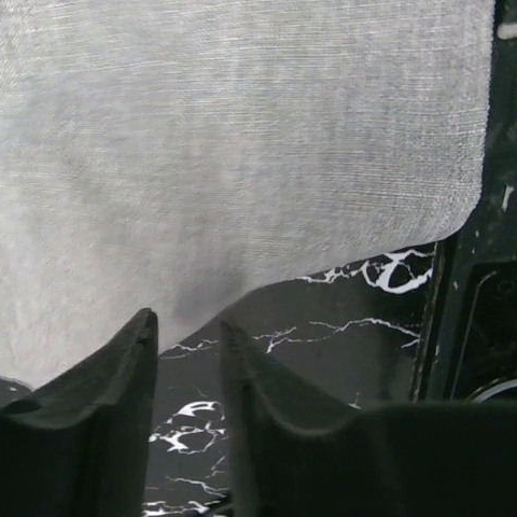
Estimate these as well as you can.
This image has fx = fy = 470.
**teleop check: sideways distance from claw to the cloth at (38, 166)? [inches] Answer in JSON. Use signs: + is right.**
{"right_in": -2.8}

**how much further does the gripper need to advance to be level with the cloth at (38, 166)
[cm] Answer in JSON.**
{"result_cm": 9.5}

